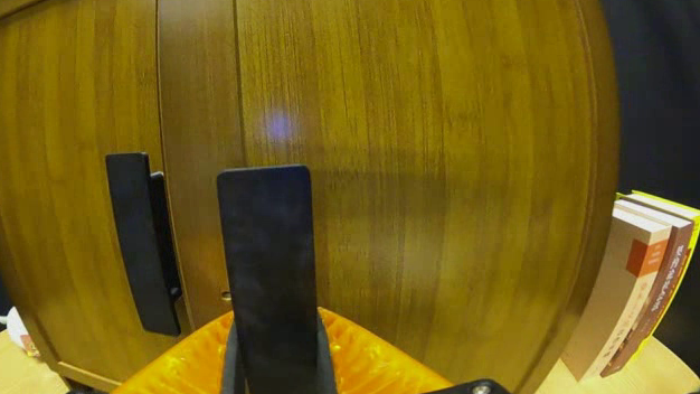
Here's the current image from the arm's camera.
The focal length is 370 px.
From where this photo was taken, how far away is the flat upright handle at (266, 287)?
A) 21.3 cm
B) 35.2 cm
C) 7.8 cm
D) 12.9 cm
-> D)
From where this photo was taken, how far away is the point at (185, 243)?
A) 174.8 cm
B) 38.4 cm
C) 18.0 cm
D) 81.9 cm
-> C)
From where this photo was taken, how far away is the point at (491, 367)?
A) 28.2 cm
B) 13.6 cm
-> A)
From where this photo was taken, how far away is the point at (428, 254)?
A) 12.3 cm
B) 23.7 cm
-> B)
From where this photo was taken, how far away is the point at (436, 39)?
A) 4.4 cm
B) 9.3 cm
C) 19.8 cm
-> C)
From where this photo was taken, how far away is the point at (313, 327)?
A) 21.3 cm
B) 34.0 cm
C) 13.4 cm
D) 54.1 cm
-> C)
